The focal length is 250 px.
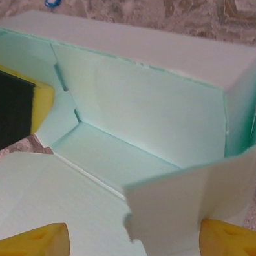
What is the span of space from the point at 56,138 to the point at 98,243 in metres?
0.093

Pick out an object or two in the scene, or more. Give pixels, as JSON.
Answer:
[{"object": "box", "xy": [143, 106]}]

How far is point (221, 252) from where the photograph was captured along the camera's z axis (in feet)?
0.234

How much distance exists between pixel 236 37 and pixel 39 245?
28.3cm

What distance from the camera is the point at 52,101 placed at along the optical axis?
18.7cm

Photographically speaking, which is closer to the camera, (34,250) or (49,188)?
(34,250)

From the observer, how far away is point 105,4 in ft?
1.138

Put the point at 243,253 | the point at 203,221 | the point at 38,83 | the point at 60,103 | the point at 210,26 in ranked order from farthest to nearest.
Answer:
the point at 210,26 > the point at 60,103 > the point at 38,83 > the point at 203,221 > the point at 243,253

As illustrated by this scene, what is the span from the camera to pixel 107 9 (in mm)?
343

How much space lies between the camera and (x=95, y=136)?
0.210 m

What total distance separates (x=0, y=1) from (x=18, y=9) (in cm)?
4.7

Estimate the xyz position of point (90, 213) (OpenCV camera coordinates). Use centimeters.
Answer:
(-2.8, 6.5, 18.9)

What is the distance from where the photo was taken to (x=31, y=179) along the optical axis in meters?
0.212

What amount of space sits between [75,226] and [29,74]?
11.6cm

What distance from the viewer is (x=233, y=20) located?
0.283 metres

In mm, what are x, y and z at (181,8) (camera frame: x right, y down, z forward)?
(65, -144, 308)

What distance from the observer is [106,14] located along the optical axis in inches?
13.41

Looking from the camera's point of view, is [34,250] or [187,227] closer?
[34,250]
